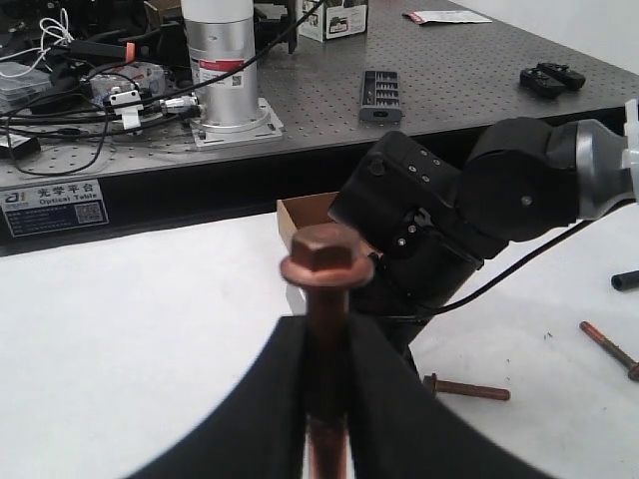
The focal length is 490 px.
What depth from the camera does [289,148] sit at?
0.694m

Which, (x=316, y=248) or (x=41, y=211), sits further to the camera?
(x=41, y=211)

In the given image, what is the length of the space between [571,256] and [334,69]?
22.71 inches

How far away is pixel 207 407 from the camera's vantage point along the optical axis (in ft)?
1.364

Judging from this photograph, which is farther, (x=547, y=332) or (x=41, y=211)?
(x=41, y=211)

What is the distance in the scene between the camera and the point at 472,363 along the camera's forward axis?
0.457m

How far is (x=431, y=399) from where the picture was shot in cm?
8.0

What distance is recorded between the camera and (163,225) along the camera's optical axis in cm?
65.4

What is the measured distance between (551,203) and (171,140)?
55.9cm

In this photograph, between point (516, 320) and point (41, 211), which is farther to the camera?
point (41, 211)

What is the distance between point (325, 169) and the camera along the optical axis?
2.371ft

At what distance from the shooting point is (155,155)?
0.671 m

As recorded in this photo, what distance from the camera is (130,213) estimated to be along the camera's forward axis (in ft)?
2.213

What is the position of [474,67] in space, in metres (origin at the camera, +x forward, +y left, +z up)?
(0.997, -0.311, 0.304)

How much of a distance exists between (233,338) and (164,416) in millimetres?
94

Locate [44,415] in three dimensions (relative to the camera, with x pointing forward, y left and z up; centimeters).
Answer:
(40.9, 22.7, -16.2)

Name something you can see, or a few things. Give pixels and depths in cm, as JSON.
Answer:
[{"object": "upright copper-coloured bolt", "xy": [325, 267], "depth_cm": 9.7}]

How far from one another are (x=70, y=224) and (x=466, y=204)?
55.4 cm
